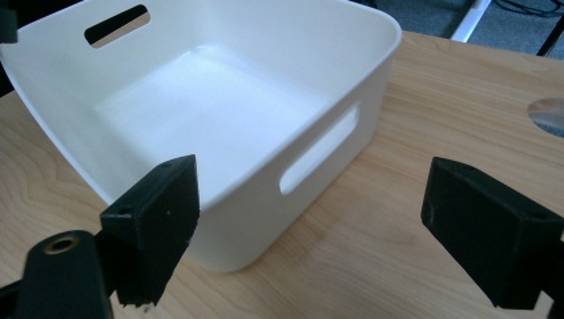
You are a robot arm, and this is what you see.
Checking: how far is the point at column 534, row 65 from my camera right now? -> about 0.280 m
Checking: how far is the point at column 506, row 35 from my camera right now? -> about 1.320 m
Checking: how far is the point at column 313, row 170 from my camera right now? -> about 0.177 m
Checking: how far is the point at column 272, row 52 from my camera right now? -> about 0.300 m
